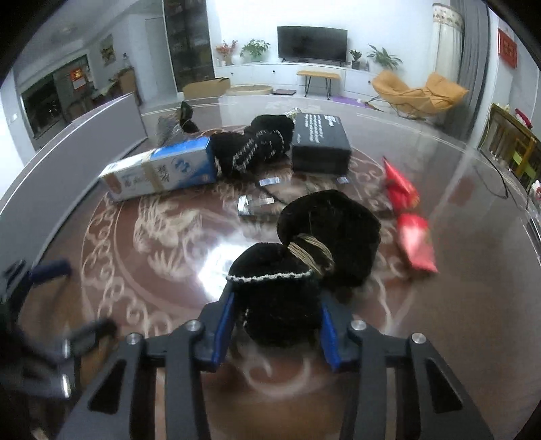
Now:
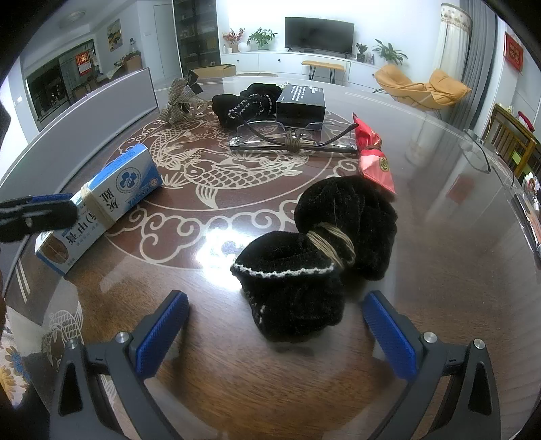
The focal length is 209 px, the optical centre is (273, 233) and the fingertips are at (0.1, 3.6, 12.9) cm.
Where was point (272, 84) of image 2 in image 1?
[281, 115]
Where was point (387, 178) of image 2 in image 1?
[429, 253]
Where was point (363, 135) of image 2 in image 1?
[398, 189]
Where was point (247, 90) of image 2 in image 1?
[252, 125]
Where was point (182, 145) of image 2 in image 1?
[177, 203]
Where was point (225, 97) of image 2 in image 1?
[226, 136]
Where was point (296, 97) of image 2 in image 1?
[314, 134]
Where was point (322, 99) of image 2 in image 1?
[344, 136]
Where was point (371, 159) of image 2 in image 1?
[416, 235]
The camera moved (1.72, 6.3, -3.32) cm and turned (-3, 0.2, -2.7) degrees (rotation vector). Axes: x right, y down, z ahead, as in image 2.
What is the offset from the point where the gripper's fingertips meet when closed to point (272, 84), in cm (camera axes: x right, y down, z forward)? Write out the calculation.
Match in image 1: (281, 115)
Lens distortion: too large to triangulate
Estimated depth ≈ 23.9 cm
Right of the camera ≈ -0.1 cm
Down from the camera ≈ -20.9 cm
Offset = (right, down, depth) - fingertips = (-0.1, -20.9, 23.9) - (0.1, 3.6, 12.9) = (-0.2, -24.5, 11.0) cm
Would closing now pinch that exact spot? no
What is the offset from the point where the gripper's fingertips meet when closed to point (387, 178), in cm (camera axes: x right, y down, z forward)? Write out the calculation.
Match in image 1: (429, 253)
Lens distortion: too large to triangulate
Estimated depth ≈ 16.1 cm
Right of the camera ≈ 10.2 cm
Down from the camera ≈ -4.8 cm
Offset = (right, down, depth) - fingertips = (10.2, -4.8, 16.1) - (0.1, 3.6, 12.9) = (10.1, -8.4, 3.2) cm
Would closing now pinch that exact spot? no
